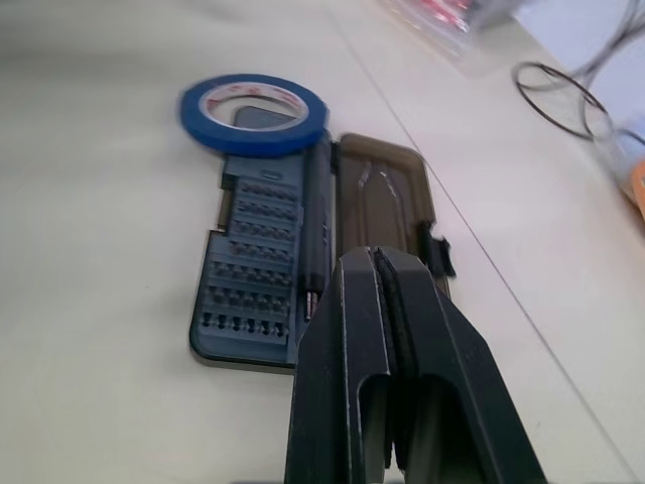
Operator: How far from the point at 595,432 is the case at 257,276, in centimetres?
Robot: 25.2 cm.
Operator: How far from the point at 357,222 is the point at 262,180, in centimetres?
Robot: 7.6 cm.
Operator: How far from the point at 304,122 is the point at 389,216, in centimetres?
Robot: 10.0 cm.
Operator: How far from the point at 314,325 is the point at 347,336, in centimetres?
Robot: 0.8 cm.
